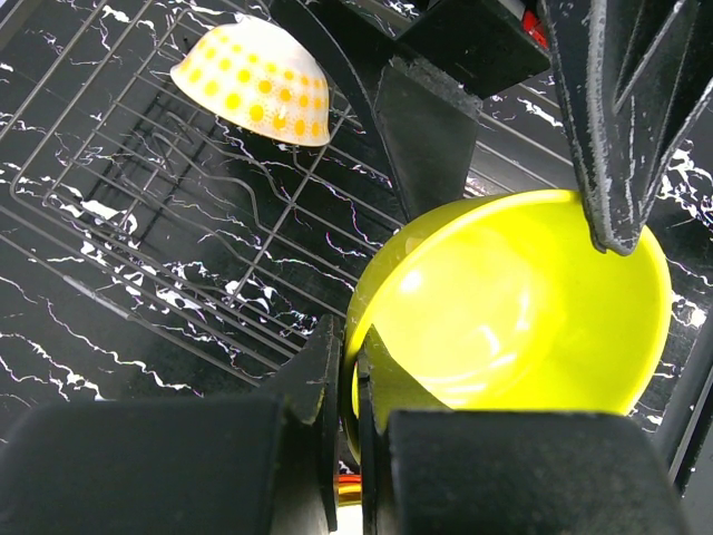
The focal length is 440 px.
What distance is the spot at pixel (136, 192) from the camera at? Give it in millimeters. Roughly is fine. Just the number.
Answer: 375
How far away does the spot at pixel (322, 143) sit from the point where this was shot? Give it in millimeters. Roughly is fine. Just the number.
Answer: 322
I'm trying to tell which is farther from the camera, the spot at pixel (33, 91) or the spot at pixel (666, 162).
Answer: spot at pixel (33, 91)
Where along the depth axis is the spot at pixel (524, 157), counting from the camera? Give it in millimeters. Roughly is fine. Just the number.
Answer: 410
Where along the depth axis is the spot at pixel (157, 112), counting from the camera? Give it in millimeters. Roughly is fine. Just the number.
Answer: 386
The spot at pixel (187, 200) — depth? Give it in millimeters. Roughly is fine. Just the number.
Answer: 378
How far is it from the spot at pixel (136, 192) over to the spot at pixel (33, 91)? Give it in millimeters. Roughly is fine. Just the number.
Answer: 129
